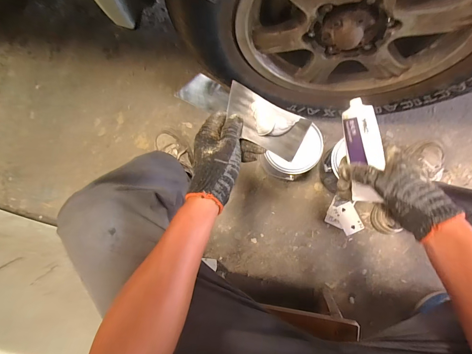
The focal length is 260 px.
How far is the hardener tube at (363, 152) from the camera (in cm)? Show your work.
Opposite edges: (358, 97), (372, 202)
True size ~ 14.3 cm
Size in the image = sqrt((372 - 358)**2 + (202 - 97)**2) = 106 px
Depth = focal length * true size / size in the image = 260 * 14.3 / 106 = 35.1 cm
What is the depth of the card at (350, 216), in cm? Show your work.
Opposite edges: (341, 204), (355, 232)
True size ~ 9.4 cm
Size in the image = sqrt((355 - 341)**2 + (232 - 204)**2) = 31 px
Depth = focal length * true size / size in the image = 260 * 9.4 / 31 = 78.8 cm
